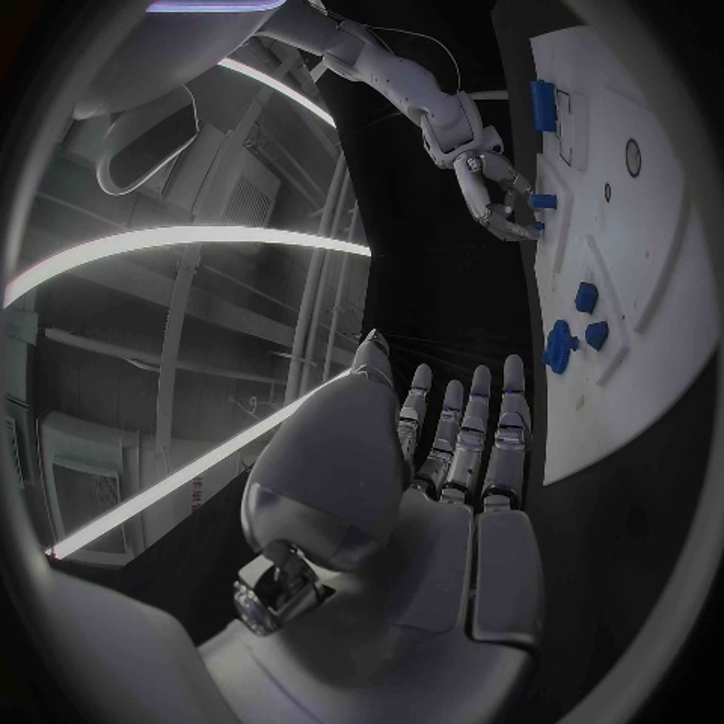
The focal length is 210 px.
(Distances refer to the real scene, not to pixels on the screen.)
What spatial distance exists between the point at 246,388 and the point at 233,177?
194.1 cm

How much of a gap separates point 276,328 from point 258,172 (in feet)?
4.914

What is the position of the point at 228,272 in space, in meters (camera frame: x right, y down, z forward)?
(-1.451, -0.776, 1.819)

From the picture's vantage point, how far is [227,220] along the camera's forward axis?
1.615 meters

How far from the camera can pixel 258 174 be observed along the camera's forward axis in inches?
70.68

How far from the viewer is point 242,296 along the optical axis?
6.528 ft

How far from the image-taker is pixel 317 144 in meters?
2.304

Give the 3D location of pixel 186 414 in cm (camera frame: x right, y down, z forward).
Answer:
(-197.4, 44.1, 174.0)

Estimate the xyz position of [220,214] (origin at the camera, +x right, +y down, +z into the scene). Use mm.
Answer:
(-1448, -1194, 1560)

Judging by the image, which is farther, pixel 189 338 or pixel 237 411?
pixel 237 411

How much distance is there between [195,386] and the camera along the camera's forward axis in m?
1.806

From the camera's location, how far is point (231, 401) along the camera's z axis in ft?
7.041

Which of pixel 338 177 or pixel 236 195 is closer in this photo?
pixel 236 195

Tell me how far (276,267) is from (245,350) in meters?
0.882

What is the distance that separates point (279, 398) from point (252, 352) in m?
0.597

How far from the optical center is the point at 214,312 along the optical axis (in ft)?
5.234

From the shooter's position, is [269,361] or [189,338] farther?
[269,361]

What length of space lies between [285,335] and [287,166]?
5.922 ft

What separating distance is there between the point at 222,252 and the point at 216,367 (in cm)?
96.6

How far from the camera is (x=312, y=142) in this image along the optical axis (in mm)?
2256

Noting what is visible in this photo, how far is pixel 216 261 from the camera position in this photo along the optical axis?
1692mm
